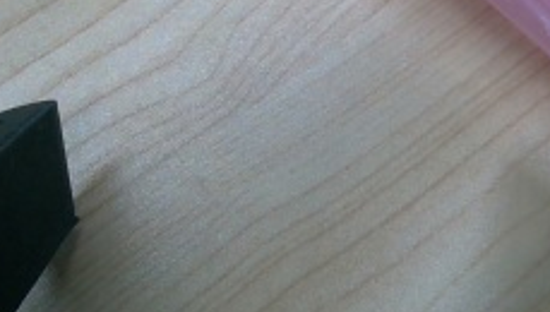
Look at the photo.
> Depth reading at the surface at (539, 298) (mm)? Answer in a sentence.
In this image, the depth of the surface at (539, 298) is roughly 93 millimetres.
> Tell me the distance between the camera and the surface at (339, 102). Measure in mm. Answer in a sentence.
The range from the camera to the surface at (339, 102) is 106 millimetres.
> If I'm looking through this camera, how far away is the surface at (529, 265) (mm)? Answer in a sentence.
The distance between the camera and the surface at (529, 265) comes out to 95 millimetres.
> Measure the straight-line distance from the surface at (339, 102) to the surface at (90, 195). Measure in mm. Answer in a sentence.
Going straight from the surface at (339, 102) to the surface at (90, 195) covers 52 millimetres.
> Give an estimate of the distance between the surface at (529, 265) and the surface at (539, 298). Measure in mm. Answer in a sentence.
The segment joining the surface at (529, 265) and the surface at (539, 298) has a length of 6 millimetres.
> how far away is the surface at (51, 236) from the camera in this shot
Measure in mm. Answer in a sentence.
The depth of the surface at (51, 236) is 81 millimetres.
